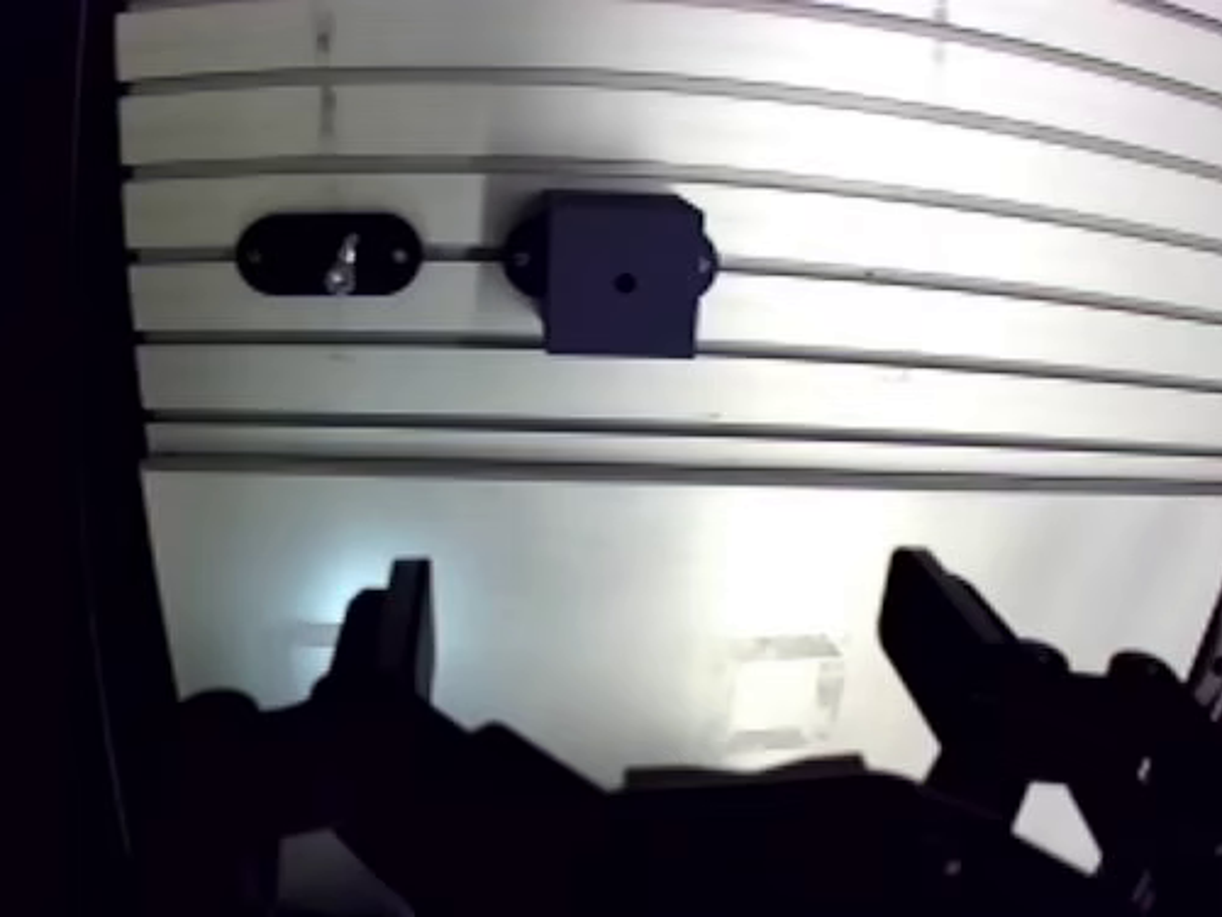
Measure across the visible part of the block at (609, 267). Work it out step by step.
Real size ~ 8.0 cm
Edges: (606, 354), (612, 193)
Apparent size = sqrt((612 - 606)**2 + (354 - 193)**2) = 161 px
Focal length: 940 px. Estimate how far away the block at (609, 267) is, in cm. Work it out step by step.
Distance from the camera = focal length * real size / apparent size = 940 * 8.0 / 161 = 46.7 cm
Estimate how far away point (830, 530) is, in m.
0.560
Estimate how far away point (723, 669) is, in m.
0.603
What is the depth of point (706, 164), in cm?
48.7
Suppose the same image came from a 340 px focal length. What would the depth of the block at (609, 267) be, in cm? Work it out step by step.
Distance from the camera = focal length * real size / apparent size = 340 * 8.0 / 161 = 16.9 cm
